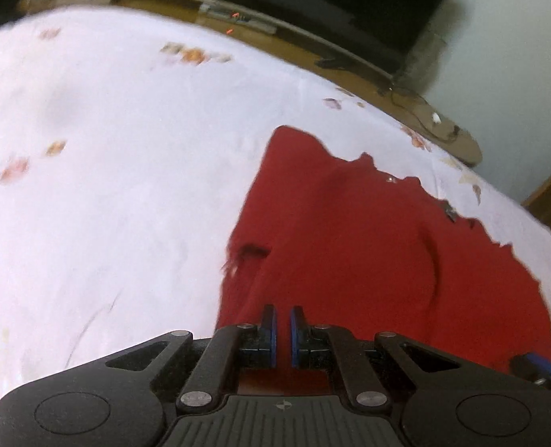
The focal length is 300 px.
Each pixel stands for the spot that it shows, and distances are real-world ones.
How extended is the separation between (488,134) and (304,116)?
45.23 inches

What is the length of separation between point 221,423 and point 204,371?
2.2cm

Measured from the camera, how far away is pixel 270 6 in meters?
0.755

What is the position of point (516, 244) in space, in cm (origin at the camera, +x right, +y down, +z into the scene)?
(43.8, 3.1, 41.7)

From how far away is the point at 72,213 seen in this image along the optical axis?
0.551 ft

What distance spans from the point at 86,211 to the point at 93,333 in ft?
0.274

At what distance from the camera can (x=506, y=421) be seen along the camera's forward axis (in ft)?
0.125

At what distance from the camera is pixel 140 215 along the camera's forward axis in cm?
18.9

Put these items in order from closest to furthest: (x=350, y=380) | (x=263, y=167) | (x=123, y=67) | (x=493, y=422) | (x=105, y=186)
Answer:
(x=493, y=422) < (x=350, y=380) < (x=105, y=186) < (x=263, y=167) < (x=123, y=67)

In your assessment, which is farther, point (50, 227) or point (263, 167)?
point (263, 167)

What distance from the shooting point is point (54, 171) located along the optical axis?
0.590 feet

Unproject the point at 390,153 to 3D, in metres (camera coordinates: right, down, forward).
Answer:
(0.162, -0.101, 0.398)

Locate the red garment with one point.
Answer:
(364,265)

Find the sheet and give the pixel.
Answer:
(104,165)

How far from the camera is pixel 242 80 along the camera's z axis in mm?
369

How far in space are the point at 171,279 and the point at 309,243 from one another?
0.092 m

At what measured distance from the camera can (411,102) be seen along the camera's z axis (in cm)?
91.7

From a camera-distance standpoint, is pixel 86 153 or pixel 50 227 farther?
pixel 86 153

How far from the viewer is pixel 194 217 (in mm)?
206
